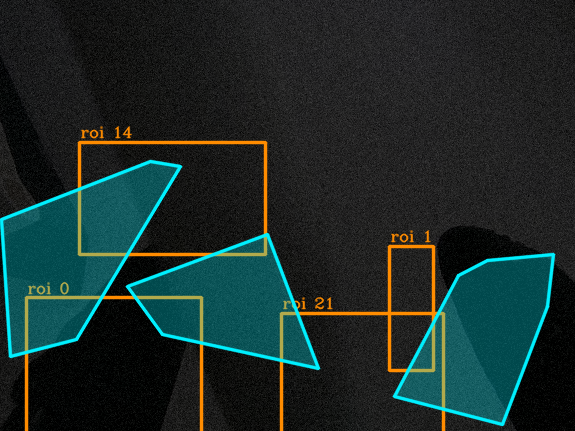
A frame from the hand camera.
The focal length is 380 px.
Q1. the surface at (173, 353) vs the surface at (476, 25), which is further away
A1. the surface at (476, 25)

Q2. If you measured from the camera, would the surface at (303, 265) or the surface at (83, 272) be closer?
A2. the surface at (303, 265)

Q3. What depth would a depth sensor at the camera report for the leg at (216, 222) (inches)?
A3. 2.8 inches

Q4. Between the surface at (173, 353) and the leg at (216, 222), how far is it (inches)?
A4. 1.2 inches

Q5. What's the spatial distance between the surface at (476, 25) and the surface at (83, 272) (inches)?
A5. 37.4 inches

